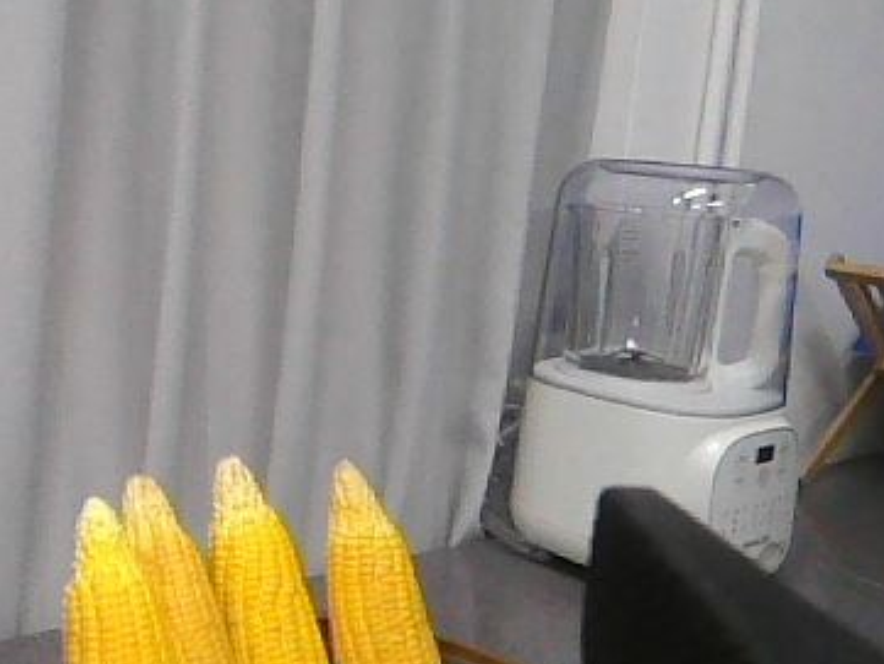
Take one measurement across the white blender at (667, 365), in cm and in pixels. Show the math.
Real size ~ 21.9 cm
Opposite edges: (534, 355), (785, 375)
Size in pixels = sqrt((785 - 534)**2 + (375 - 355)**2) = 252 px
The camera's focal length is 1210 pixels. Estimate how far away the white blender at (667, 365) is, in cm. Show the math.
Distance from the camera = focal length * real size / size in pixels = 1210 * 21.9 / 252 = 105.2 cm
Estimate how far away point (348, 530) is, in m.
0.547
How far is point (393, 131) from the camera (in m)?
0.991
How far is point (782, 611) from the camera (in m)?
0.092
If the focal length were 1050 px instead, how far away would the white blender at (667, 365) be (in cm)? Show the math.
Distance from the camera = focal length * real size / size in pixels = 1050 * 21.9 / 252 = 91.2 cm
